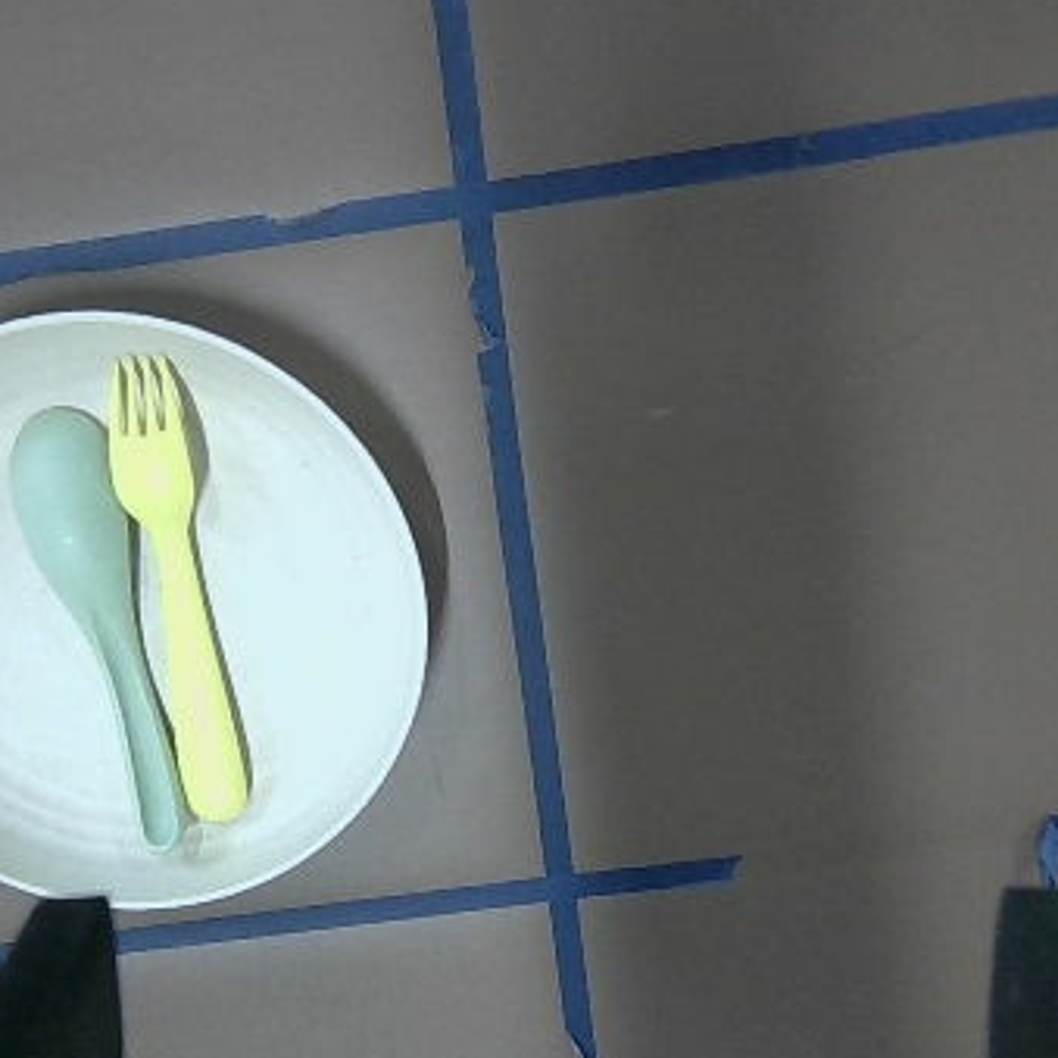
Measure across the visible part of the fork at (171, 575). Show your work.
Real size ≈ 15.4 cm
Edge pixels: (133, 356), (214, 820)
Size in the image = √((214 − 133)² + (820 − 356)²) = 471 px
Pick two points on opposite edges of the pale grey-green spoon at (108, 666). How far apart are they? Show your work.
Real size ≈ 14.8 cm
Edge pixels: (45, 409), (154, 848)
Size in the image = √((154 − 45)² + (848 − 409)²) = 452 px
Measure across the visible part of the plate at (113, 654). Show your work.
Real size ≈ 19.4 cm
Edge pixels: (113, 313), (113, 903)
Size in the image = 903 − 313 = 590 px
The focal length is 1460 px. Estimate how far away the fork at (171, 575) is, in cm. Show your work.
Depth = focal length × real size / size in the image = 1460 × 15.4 / 471 = 47.7 cm
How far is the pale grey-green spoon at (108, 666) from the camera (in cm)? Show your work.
Depth = focal length × real size / size in the image = 1460 × 14.8 / 452 = 47.8 cm
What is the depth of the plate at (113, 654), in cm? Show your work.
Depth = focal length × real size / size in the image = 1460 × 19.4 / 590 = 48.0 cm
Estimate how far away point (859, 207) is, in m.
0.438
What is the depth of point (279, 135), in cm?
43.5
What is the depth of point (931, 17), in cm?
42.2
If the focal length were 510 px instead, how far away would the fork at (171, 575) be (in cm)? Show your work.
Depth = focal length × real size / size in the image = 510 × 15.4 / 471 = 16.7 cm
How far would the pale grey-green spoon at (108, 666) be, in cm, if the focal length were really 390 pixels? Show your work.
Depth = focal length × real size / size in the image = 390 × 14.8 / 452 = 12.8 cm
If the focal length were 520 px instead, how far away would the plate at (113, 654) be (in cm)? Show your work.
Depth = focal length × real size / size in the image = 520 × 19.4 / 590 = 17.1 cm
